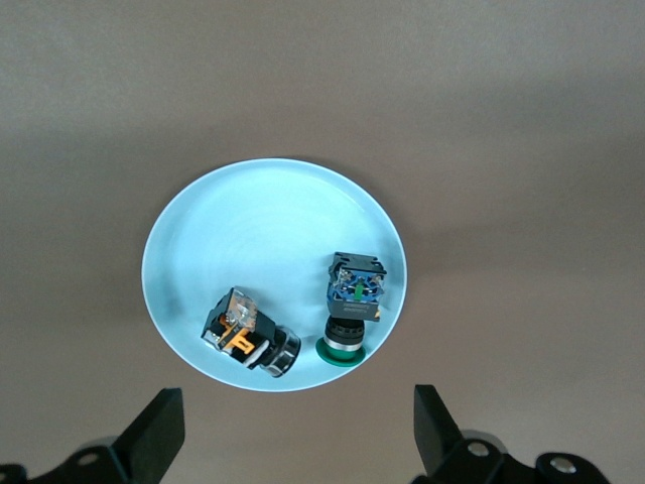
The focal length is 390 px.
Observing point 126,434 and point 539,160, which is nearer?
point 126,434

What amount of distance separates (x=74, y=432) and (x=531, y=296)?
40.7 centimetres

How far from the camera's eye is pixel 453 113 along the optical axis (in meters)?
0.26

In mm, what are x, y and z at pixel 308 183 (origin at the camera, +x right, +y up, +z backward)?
(-11, 43, -265)

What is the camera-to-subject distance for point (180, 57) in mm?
234

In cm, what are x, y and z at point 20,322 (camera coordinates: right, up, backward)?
(-23.1, -5.7, -29.3)

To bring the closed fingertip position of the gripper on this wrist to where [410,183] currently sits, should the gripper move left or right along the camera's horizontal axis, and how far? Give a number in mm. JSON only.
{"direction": "right", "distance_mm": 70}

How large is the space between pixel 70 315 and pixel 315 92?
24.4cm

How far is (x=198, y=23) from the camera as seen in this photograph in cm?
22.8

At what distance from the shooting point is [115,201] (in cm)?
26.3

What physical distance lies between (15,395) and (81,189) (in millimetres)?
194

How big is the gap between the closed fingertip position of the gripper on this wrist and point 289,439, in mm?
228

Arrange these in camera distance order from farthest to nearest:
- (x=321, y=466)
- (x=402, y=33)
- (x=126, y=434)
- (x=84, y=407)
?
(x=321, y=466), (x=84, y=407), (x=402, y=33), (x=126, y=434)

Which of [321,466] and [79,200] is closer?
[79,200]

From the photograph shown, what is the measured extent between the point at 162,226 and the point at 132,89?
0.09 meters

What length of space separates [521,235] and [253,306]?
0.21 m

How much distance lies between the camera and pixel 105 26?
22.5 centimetres

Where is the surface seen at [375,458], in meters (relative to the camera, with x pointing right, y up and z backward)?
(0.048, -0.206, -0.377)

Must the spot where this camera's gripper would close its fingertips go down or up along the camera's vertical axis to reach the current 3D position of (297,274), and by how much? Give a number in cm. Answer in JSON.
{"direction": "up", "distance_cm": 4.1}

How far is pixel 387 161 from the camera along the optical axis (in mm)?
268

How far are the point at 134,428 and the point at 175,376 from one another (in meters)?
0.22

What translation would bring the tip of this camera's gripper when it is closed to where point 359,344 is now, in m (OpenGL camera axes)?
(0.035, -0.010, -0.123)

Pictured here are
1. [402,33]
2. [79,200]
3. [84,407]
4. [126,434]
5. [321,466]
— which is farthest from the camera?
[321,466]

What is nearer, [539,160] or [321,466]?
[539,160]

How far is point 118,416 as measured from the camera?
334 millimetres

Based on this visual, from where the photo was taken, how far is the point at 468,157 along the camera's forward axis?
0.889 feet

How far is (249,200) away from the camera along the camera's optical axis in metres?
0.27
